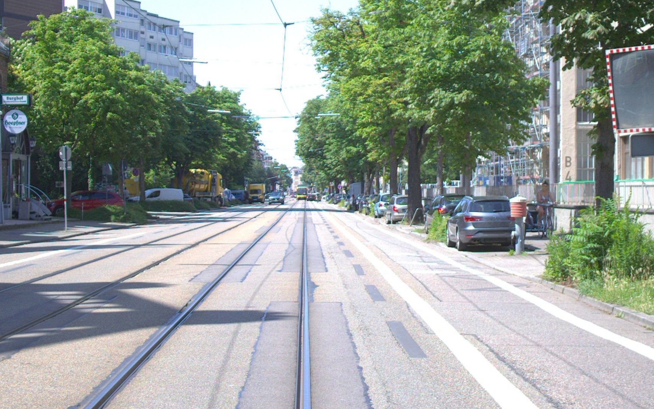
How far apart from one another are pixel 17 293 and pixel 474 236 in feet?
56.5

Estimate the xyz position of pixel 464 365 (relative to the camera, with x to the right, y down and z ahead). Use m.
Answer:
(1.21, 1.41, 11.50)

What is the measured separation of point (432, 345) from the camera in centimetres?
1288

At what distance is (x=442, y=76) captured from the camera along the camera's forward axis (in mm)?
39972

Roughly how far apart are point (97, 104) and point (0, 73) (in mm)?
5443

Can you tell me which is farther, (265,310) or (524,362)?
(265,310)

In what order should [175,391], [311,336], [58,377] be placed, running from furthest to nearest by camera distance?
[311,336]
[58,377]
[175,391]

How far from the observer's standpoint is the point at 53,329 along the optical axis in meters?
14.0

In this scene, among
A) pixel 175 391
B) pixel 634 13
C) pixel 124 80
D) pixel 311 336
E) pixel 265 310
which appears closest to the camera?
pixel 175 391

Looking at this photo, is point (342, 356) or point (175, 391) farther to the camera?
point (342, 356)

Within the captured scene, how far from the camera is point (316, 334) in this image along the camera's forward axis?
13551mm

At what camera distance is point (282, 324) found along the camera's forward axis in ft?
47.9

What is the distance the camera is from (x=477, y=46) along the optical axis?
39.5 meters

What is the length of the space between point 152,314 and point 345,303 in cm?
301

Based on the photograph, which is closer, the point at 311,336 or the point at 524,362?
the point at 524,362

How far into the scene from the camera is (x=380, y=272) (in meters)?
23.4

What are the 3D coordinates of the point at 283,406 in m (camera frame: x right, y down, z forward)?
(-0.30, 1.41, 9.22)

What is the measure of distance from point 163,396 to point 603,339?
6.04 metres

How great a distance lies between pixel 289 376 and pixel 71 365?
6.31 ft

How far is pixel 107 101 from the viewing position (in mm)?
65294

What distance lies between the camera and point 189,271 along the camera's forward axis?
23395 millimetres

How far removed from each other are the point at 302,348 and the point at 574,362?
254 centimetres

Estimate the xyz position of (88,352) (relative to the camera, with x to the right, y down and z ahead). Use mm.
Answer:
(-2185, 1346, 12005)
